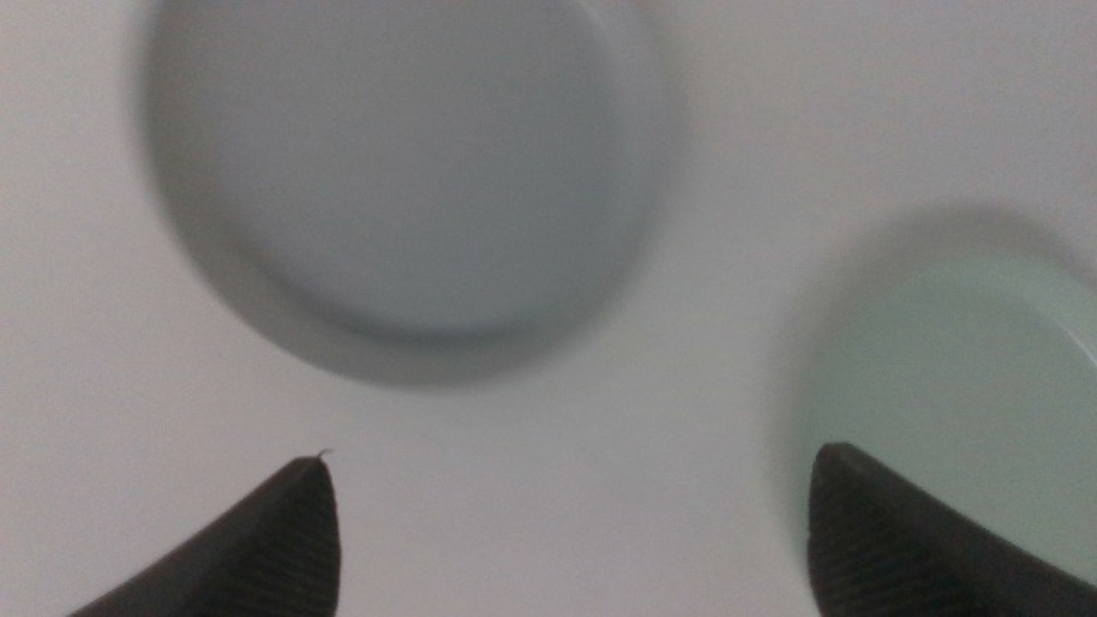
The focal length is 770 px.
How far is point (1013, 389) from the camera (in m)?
0.332
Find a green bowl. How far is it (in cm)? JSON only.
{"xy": [960, 395], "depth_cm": 32.7}
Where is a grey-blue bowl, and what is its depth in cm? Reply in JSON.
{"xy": [403, 163], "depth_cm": 28.7}
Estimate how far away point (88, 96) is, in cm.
26.9
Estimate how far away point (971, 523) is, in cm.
9.0
